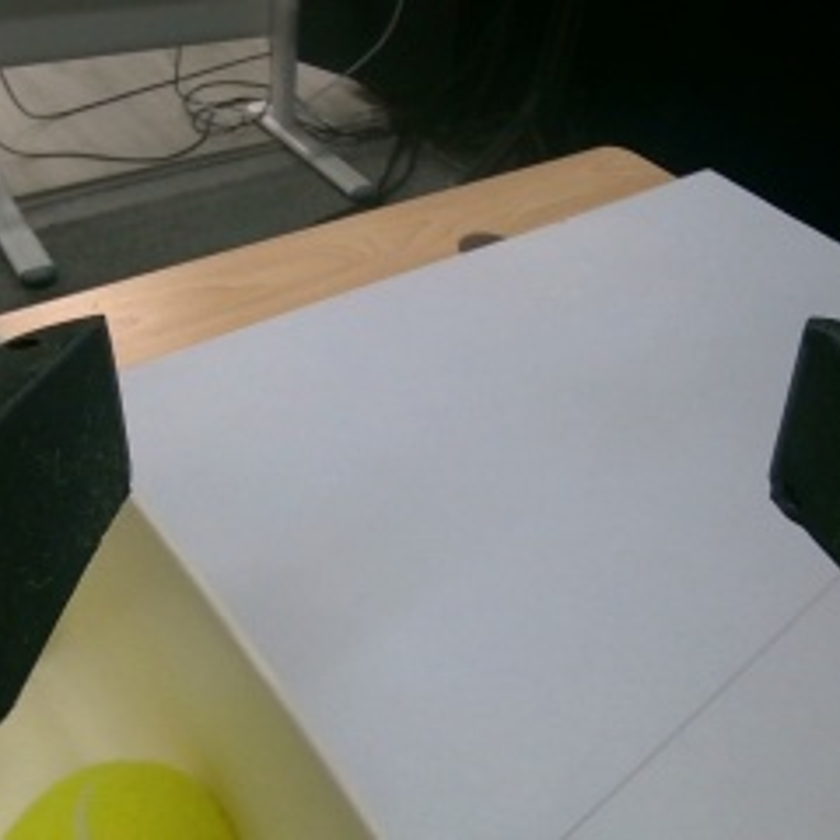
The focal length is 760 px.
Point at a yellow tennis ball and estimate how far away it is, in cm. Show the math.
Position in the image: (120, 799)
Endpoints: (36, 799), (215, 799)
Size in pixels = 215 - 36 = 179 px
Real size: about 4.6 cm
Depth = focal length * real size / size in pixels = 760 * 4.6 / 179 = 19.5 cm
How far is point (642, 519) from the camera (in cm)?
37.2
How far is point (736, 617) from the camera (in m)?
0.338
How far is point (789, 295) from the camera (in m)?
0.546
